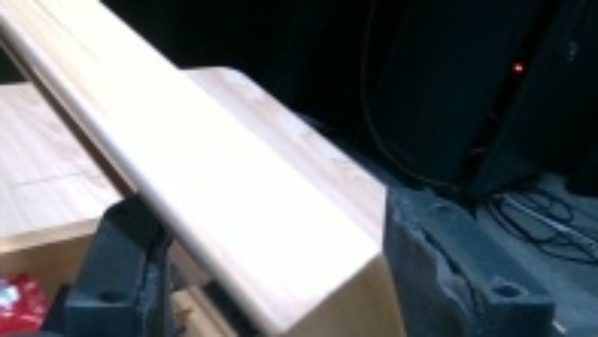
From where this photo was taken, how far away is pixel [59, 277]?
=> It's 33 cm away.
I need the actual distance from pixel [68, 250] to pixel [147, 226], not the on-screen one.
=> I'd say 26 cm.
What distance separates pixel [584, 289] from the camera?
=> Looks like 177 cm.
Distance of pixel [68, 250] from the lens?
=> Estimated at 33 cm.
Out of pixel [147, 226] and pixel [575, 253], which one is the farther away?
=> The more distant is pixel [575, 253].
